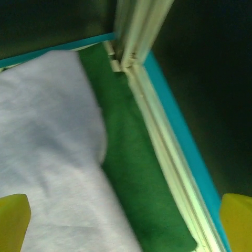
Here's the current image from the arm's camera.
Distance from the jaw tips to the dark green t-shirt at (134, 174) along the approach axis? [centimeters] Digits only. 8.6
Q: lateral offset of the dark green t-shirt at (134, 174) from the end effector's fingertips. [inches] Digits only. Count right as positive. +0.4
